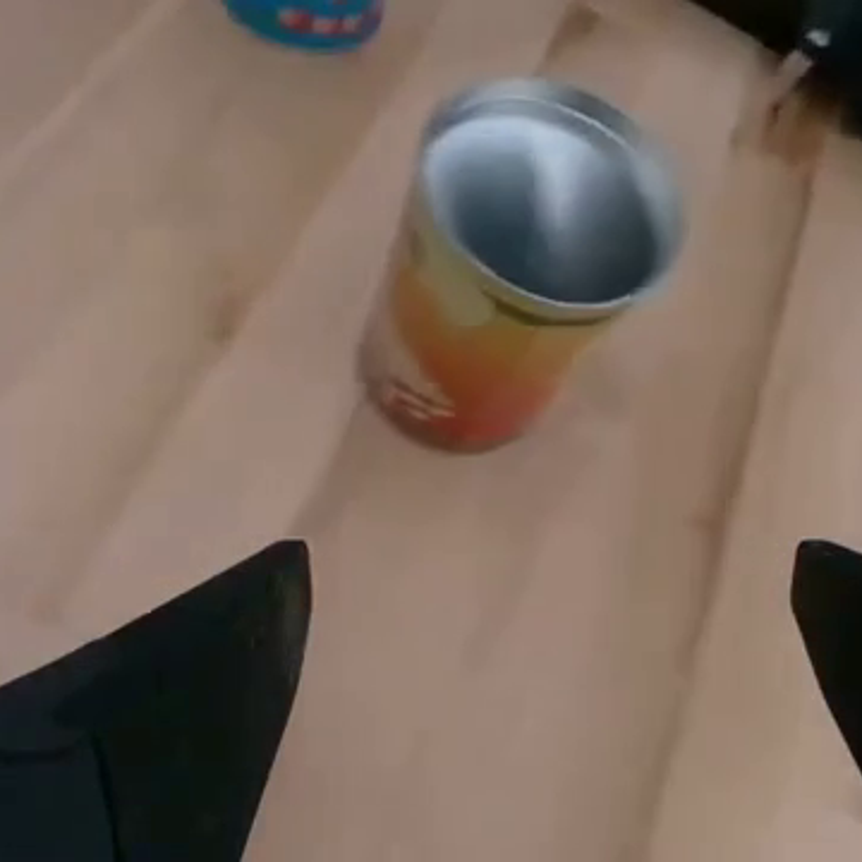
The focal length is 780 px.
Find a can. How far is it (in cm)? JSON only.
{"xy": [539, 226], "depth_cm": 18.6}
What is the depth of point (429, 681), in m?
0.237
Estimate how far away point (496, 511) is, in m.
0.263
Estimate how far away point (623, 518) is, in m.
0.276
